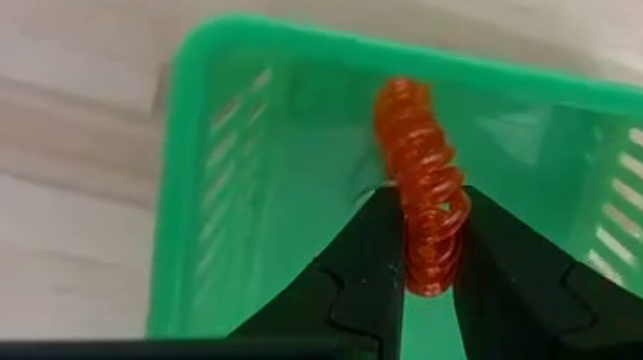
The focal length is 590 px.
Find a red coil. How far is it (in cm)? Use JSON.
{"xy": [407, 130], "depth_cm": 9.5}
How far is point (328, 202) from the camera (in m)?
0.155
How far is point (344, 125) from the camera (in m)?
0.149
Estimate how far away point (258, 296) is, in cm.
16.3
